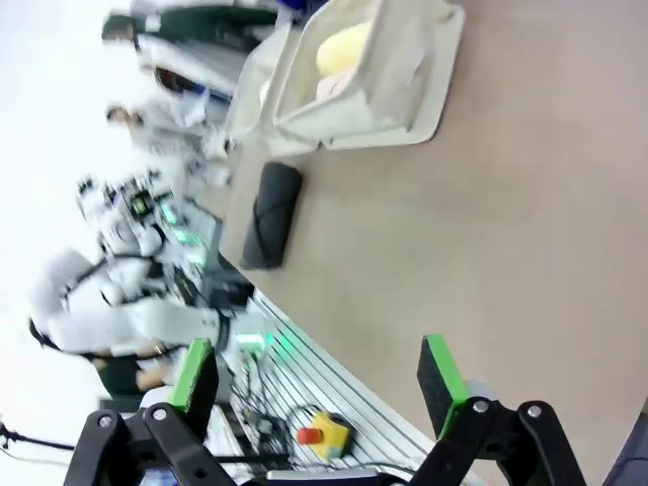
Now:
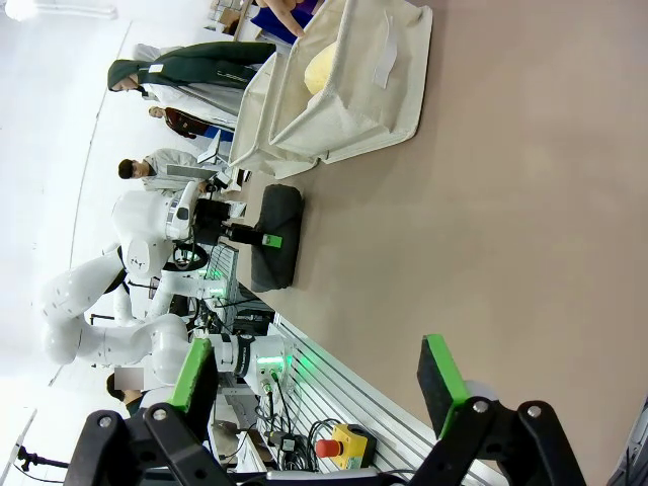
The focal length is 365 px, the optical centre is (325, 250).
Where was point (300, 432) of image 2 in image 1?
[276, 414]
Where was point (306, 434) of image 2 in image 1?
[283, 417]
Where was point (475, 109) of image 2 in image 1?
[501, 125]
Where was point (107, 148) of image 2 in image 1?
[94, 102]
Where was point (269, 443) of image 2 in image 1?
[244, 422]
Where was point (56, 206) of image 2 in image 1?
[37, 158]
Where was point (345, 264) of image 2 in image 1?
[343, 257]
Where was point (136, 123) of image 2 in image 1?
[125, 78]
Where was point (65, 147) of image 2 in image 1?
[51, 98]
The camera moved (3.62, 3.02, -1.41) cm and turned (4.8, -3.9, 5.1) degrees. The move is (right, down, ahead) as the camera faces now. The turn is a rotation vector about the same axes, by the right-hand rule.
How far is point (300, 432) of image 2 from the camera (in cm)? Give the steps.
Match in image 1: (276, 414)
Lens distortion: too large to triangulate
Depth by eye ≈ 91.8 cm
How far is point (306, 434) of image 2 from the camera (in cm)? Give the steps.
Match in image 1: (283, 417)
Lens distortion: too large to triangulate
Depth by eye ≈ 88.4 cm
